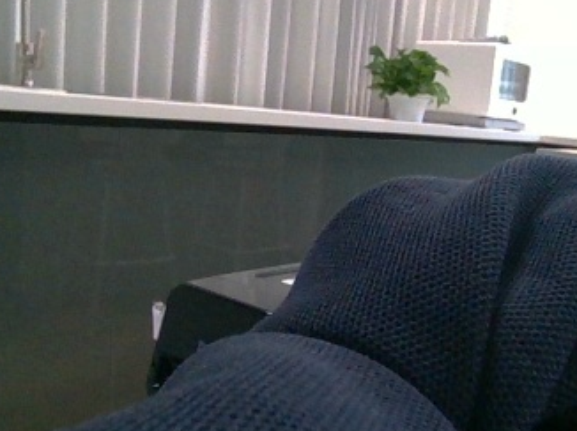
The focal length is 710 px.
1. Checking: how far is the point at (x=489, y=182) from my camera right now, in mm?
93 mm
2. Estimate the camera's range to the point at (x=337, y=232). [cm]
10.3 cm
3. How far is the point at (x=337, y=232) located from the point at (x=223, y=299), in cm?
38.0 cm
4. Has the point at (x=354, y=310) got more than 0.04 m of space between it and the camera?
yes
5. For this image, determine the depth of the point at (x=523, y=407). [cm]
7.4 cm
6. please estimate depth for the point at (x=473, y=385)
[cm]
7.6 cm
